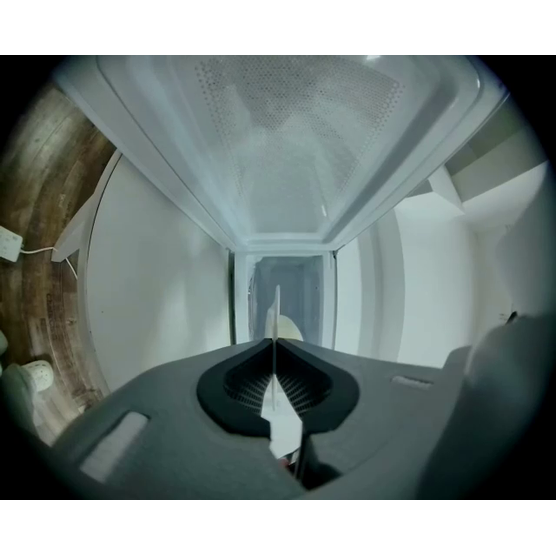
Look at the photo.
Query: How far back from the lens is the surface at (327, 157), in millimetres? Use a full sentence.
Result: From where the picture was taken, the surface at (327, 157) is about 79 millimetres away.
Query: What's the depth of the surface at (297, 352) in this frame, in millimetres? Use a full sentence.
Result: From where the picture was taken, the surface at (297, 352) is about 80 millimetres away.
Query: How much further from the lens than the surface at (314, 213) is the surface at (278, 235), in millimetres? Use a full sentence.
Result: The surface at (278, 235) is farther from the camera than the surface at (314, 213) by 63 millimetres.
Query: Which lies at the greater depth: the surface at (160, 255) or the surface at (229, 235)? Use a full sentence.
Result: Ranking the surface at (160, 255) and the surface at (229, 235) by depth, the farther comes out as the surface at (229, 235).
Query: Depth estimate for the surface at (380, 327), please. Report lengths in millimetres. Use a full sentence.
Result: Seen from the camera, the surface at (380, 327) lies at a depth of 616 millimetres.
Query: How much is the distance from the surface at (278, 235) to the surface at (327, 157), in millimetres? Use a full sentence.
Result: The surface at (278, 235) and the surface at (327, 157) are 154 millimetres apart.
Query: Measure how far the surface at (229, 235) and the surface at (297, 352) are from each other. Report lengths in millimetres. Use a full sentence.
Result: The direct distance between the surface at (229, 235) and the surface at (297, 352) works out to 194 millimetres.
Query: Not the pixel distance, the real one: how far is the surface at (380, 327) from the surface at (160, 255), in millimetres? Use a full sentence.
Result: The segment joining the surface at (380, 327) and the surface at (160, 255) has a length of 946 millimetres.
